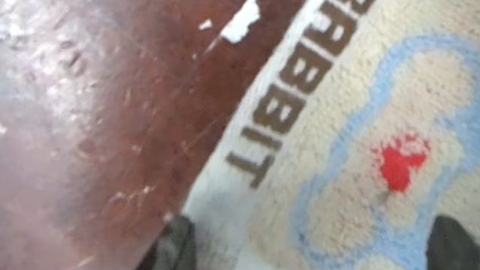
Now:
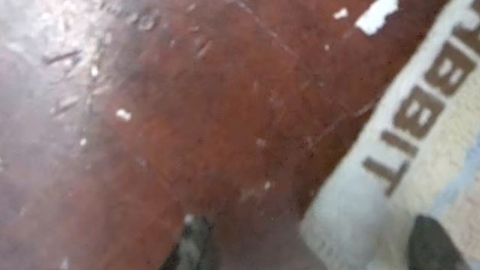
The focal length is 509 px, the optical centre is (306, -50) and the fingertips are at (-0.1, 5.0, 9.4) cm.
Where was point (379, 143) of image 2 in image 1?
[240, 139]
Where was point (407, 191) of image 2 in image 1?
[273, 184]
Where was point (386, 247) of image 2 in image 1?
[258, 238]
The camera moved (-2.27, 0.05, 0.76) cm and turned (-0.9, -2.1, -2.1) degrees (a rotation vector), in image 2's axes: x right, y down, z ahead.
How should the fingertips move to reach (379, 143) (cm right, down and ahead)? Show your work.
Match in image 1: (240, 139)
Lens distortion: small
Without the rotation = (240, 139) rotated by (0.9, 2.1, 2.1) degrees = (253, 127)
Parallax in x = 253 - 379 = -126 px
Pixels from centre = 253 - 306 = -53 px
Depth = (focal length * move right - pixels from centre * move ahead) / parallax = (509 * (-2.27) - (-53) * 0.76) / (-126) = (-1155.43 - (-40.28)) / (-126) = -1115.15 / (-126) = 8.9 cm
Right of the camera ~ 1.3 cm
Down from the camera ~ 3.2 cm
From the fingertips = (right, down, depth) - fingertips = (1.3, 3.2, 8.9) - (-0.1, 5.0, 9.4) = (1.4, -1.8, -0.5) cm
Between the fingers? no
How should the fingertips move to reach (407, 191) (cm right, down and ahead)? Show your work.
Match in image 1: (273, 184)
Lens distortion: small
Without the rotation = (273, 184) rotated by (0.9, 2.1, 2.1) degrees = (284, 173)
Parallax in x = 284 - 407 = -123 px
Pixels from centre = 284 - 306 = -22 px
Depth = (focal length * move right - pixels from centre * move ahead) / parallax = (509 * (-2.27) - (-22) * 0.76) / (-123) = (-1155.43 - (-16.72)) / (-123) = -1138.71 / (-123) = 9.3 cm
Right of the camera ~ 1.9 cm
Down from the camera ~ 4.1 cm
From the fingertips = (right, down, depth) - fingertips = (1.9, 4.1, 9.3) - (-0.1, 5.0, 9.4) = (2.0, -0.9, -0.1) cm
Between the fingers? yes
